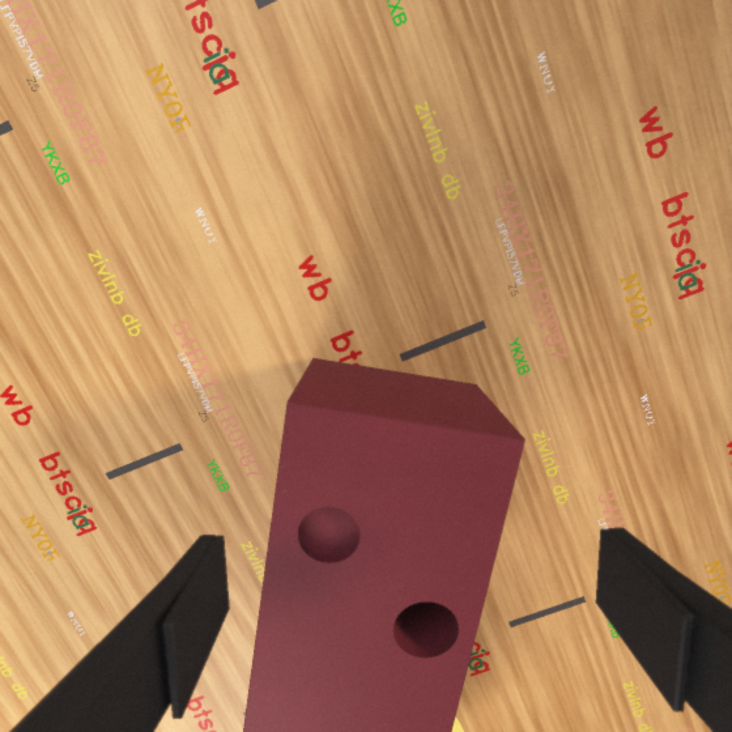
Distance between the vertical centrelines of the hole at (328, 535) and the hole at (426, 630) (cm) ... 5.2
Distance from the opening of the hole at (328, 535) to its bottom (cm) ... 0.4
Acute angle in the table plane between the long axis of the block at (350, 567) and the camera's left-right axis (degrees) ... 81
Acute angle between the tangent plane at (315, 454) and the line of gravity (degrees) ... 90
